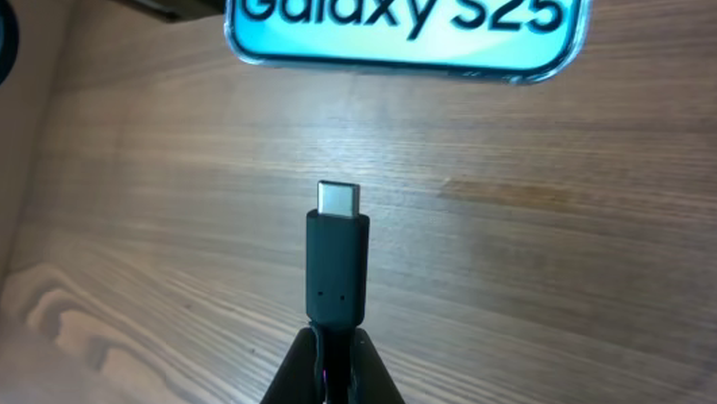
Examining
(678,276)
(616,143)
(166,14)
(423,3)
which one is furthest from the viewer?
(616,143)

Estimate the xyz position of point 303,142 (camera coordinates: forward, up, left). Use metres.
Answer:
(0.422, 0.058, 0.054)

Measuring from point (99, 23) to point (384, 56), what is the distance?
78.7cm

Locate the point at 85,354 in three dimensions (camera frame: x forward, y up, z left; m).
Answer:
(0.549, -0.197, 0.352)

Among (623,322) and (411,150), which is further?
(411,150)

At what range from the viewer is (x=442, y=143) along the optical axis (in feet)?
1.150

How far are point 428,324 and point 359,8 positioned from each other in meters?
0.284

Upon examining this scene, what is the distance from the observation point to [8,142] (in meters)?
0.694

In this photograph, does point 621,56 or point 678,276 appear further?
point 621,56

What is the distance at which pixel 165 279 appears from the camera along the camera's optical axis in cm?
49.3

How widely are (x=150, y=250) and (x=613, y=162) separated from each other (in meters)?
0.479

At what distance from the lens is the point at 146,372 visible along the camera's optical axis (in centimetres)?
48.3

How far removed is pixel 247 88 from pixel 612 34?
343 mm

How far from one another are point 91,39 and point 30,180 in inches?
10.33

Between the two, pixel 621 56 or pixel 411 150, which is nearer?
pixel 621 56

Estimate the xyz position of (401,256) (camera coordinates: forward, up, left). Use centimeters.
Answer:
(35.2, -4.3, -3.4)

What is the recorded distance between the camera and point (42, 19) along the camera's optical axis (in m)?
0.719

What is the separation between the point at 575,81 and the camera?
309mm

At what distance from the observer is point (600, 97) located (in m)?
0.299

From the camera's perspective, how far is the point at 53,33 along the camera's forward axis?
73.4 cm

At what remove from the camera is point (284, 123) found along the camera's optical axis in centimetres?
44.0

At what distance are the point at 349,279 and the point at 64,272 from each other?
0.676m

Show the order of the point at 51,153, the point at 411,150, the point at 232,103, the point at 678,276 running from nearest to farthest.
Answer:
the point at 678,276 < the point at 411,150 < the point at 232,103 < the point at 51,153
